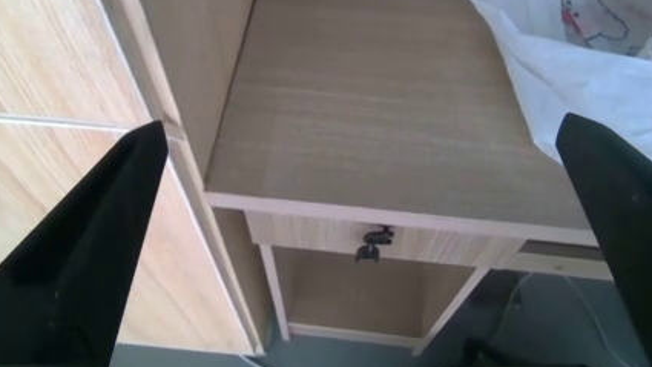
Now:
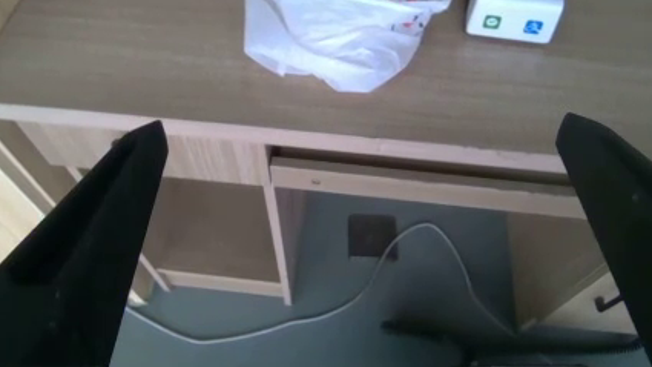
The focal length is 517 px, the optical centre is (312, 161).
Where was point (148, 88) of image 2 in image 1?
[412, 178]
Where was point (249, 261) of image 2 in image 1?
[388, 316]
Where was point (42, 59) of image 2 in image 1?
[282, 140]
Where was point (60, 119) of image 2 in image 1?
[317, 213]
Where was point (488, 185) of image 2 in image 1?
out of view
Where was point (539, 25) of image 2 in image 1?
out of view
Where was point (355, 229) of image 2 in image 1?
hidden
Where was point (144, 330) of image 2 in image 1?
out of view
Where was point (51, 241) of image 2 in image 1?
on the gripper
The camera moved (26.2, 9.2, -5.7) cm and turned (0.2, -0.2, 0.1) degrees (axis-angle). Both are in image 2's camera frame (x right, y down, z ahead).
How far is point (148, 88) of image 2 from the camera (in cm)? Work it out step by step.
In image 1: (412, 178)
Lens distortion: small
With the camera's turn undone = (412, 178) rotated by (-0.2, 0.2, -0.1) degrees = (414, 180)
Parallax in x = 414 - 148 = 266 px
Pixels from centre = 414 - 312 = 102 px
Depth = (focal length * move right - pixels from centre * move ahead) / parallax = (517 * 26.2 - 102 * (-5.7)) / 266 = (13545.4 - (-581.4)) / 266 = 14126.8 / 266 = 53.1 cm
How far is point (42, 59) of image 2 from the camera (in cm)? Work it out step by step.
In image 1: (282, 140)
Lens distortion: small
With the camera's turn undone = (282, 140) rotated by (-0.2, 0.2, -0.1) degrees = (284, 142)
Parallax in x = 284 - 42 = 242 px
Pixels from centre = 284 - 312 = -28 px
Depth = (focal length * move right - pixels from centre * move ahead) / parallax = (517 * 26.2 - (-28) * (-5.7)) / 242 = (13545.4 - 159.6) / 242 = 13385.8 / 242 = 55.3 cm
